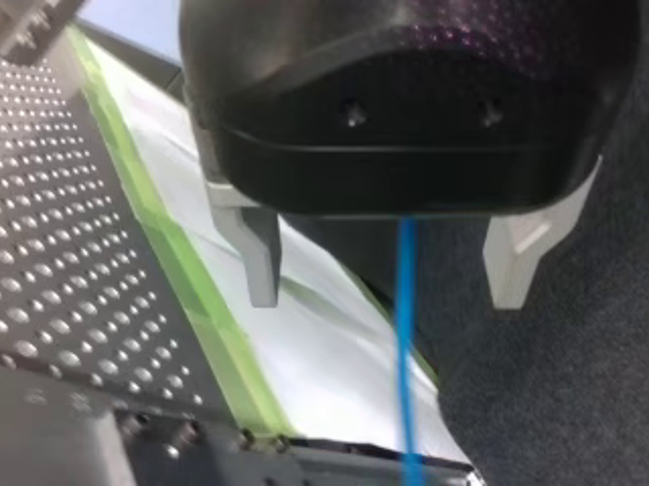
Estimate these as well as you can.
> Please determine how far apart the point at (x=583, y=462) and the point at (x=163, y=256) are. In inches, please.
15.9 inches
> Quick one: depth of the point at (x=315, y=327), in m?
0.550 metres
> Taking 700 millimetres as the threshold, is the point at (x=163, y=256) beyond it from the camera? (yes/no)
no
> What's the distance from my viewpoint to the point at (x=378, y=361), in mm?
616 millimetres
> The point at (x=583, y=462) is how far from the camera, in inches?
21.2 inches
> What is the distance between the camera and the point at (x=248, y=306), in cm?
46.4 centimetres
